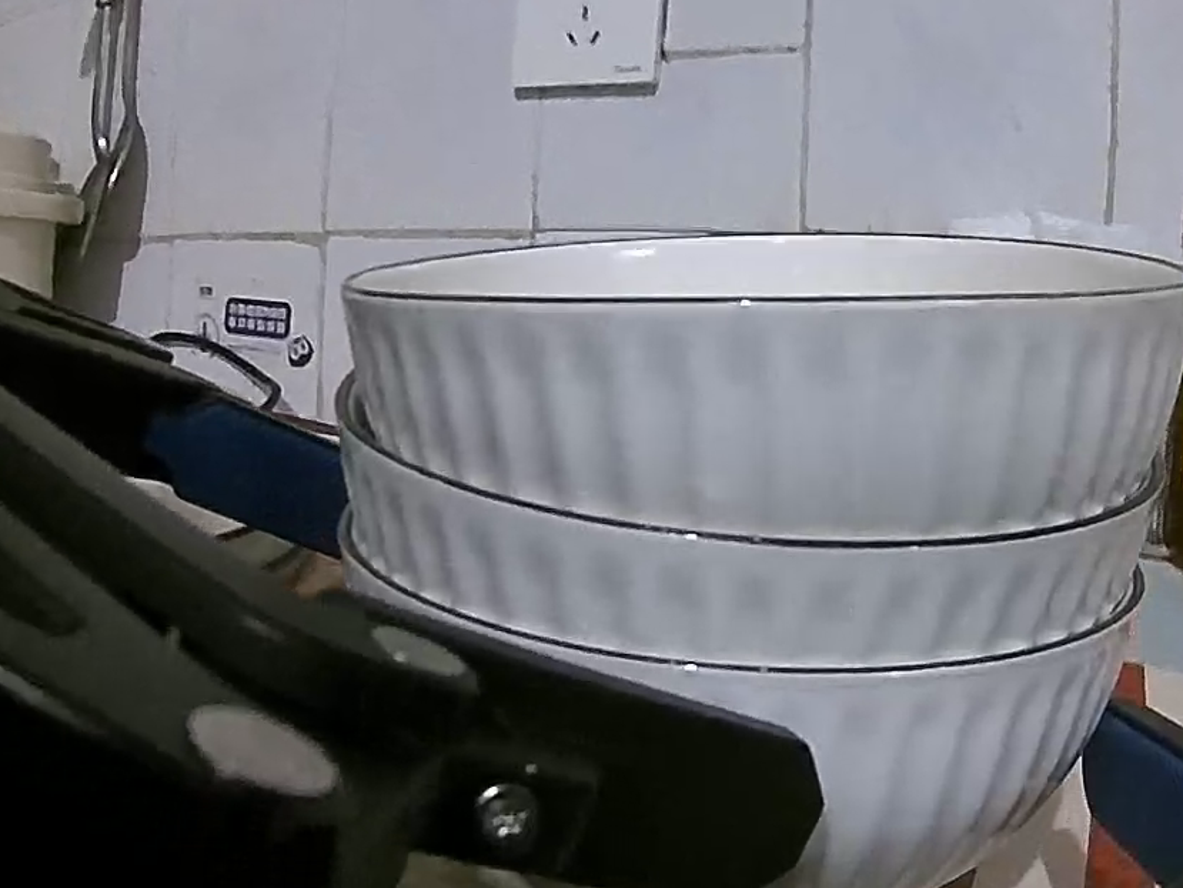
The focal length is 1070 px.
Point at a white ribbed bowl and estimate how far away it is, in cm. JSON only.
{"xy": [794, 383], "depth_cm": 9.2}
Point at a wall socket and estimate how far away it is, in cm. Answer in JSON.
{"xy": [588, 29], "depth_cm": 53.6}
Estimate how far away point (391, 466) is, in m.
0.108
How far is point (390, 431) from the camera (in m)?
0.109
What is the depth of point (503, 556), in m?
0.101
